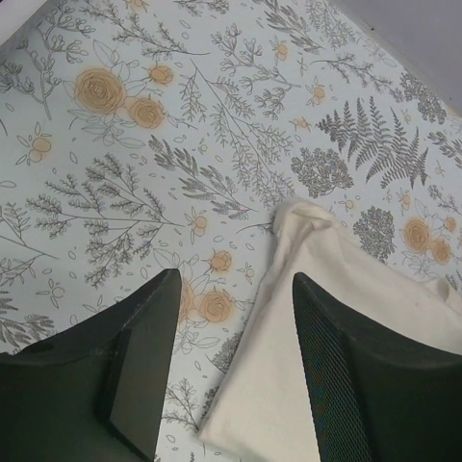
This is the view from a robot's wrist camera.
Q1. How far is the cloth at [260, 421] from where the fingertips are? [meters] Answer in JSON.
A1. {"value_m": 0.234}

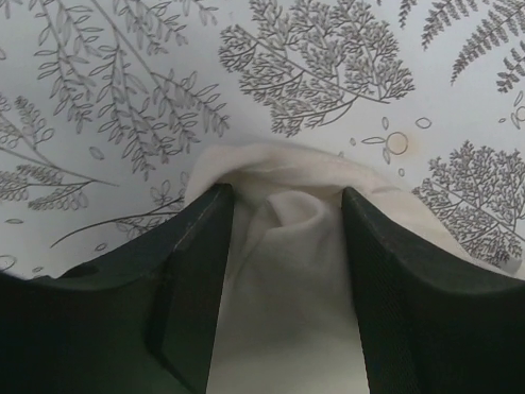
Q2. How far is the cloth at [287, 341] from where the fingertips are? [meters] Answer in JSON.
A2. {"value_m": 0.058}

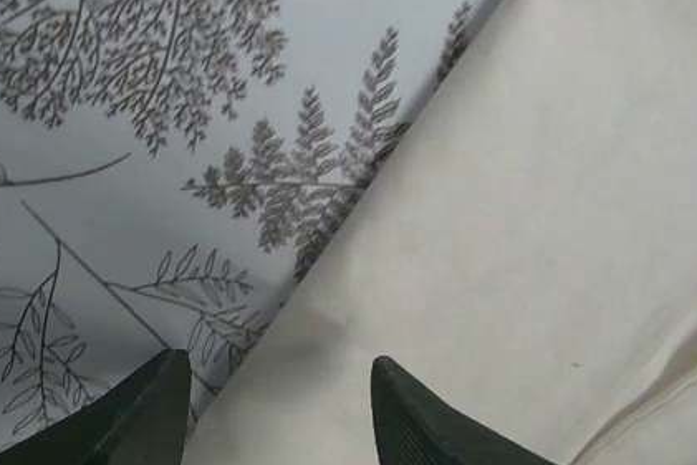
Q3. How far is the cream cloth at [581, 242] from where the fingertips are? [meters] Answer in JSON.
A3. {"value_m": 0.098}

